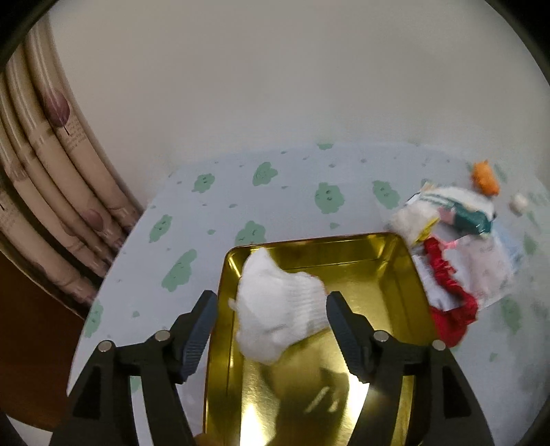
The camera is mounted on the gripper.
### Next: the spot at pixel (364, 180) or the gold tin at pixel (395, 274), which is closer to the camera?
the gold tin at pixel (395, 274)

### What distance is the white ribbed sock at pixel (278, 308) from the camera at? Roughly is fine.
16 cm

### Depth reading at the spot at pixel (294, 142)? Roughly is fine.
42 cm

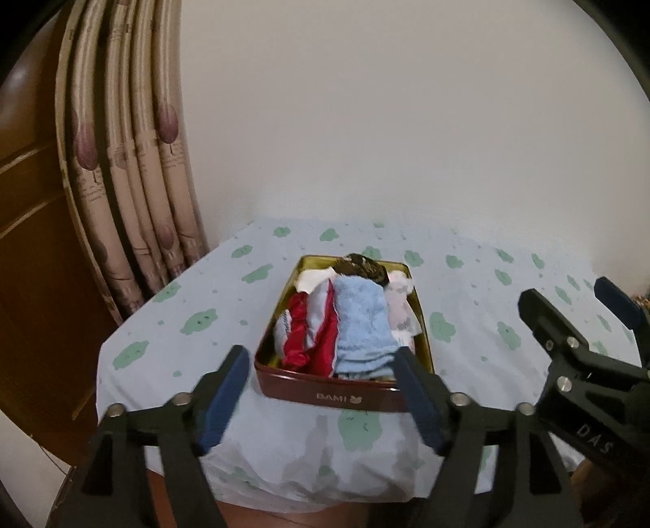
### Next: the table at pixel (467, 309) or the light blue towel at pixel (362, 329), which is closer to the camera?
the light blue towel

### What distance is the red tin at pixel (343, 396) from the camera at? Roughly is fine.
22 cm

### Depth reading at the spot at pixel (456, 466)? Roughly is fine.
4 cm

